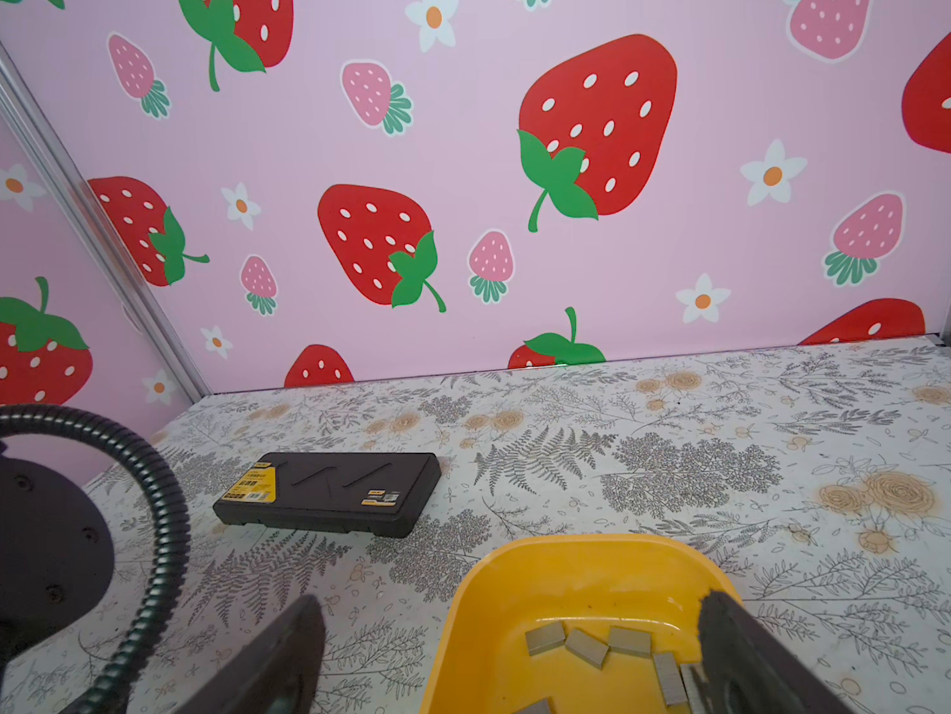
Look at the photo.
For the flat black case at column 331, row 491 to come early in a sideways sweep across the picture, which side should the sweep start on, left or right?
left
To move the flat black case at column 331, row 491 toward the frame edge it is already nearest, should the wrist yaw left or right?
right
